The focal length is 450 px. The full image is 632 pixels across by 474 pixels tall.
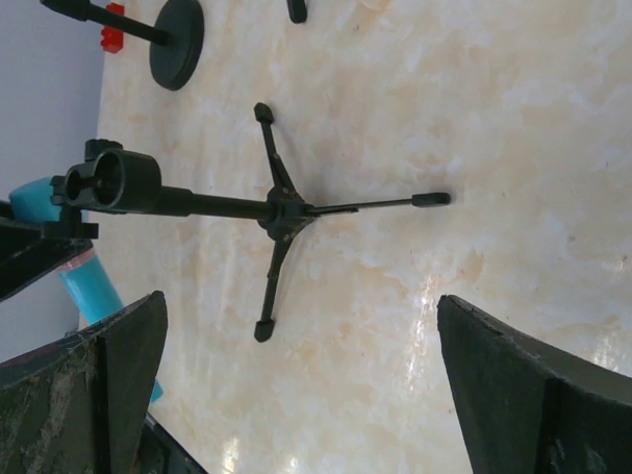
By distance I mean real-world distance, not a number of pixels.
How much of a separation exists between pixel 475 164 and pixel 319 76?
163 mm

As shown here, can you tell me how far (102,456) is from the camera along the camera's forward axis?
10.2cm

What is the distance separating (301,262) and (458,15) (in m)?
0.215

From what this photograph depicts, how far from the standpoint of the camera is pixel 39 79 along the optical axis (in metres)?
0.707

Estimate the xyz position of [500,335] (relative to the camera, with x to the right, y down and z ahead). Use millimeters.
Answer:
(43, 23, 104)

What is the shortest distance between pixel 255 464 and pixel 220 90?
1.237ft

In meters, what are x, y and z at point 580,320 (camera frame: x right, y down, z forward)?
(0.137, 0.043, 0.233)

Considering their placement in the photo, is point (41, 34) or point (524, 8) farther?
point (41, 34)

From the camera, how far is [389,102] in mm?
324

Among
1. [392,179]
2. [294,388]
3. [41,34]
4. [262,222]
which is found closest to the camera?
[392,179]

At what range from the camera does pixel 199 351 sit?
0.491m

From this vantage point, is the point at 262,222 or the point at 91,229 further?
the point at 262,222

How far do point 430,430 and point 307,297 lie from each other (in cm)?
14.0

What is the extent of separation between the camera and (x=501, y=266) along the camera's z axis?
263mm

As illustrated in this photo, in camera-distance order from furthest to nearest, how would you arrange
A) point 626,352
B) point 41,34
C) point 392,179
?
point 41,34 → point 392,179 → point 626,352

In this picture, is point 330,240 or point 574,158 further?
point 330,240

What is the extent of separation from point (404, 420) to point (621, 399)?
0.849 feet

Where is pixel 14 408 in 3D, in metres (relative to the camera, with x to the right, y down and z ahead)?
(-0.049, 0.028, 0.071)

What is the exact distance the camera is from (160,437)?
0.541 metres

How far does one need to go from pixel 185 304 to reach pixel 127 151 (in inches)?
13.47

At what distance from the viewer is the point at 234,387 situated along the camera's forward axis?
44.3 centimetres

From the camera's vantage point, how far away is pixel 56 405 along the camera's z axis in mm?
83

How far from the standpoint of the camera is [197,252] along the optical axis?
0.500 m
